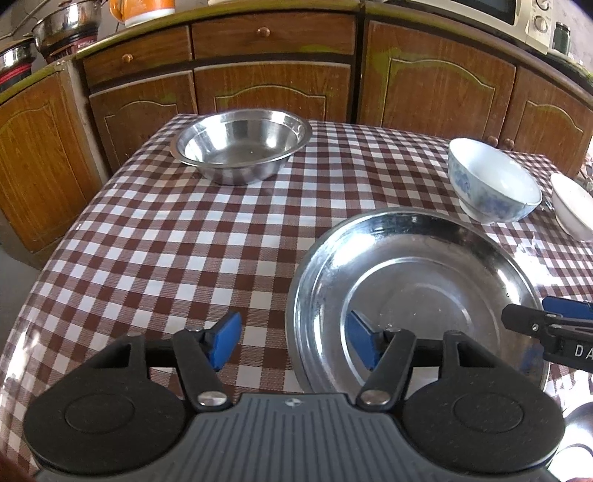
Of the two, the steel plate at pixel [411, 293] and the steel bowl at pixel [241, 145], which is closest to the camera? The steel plate is closest.
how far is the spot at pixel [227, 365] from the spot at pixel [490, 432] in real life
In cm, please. It's about 16.2 cm.
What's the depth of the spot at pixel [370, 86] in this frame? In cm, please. 50.4 cm from the camera.
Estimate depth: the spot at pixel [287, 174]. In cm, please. 31.7 cm, roughly.
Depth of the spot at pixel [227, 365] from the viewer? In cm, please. 17.0 cm.
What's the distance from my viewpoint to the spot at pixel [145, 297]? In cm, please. Maybe 20.0 cm.
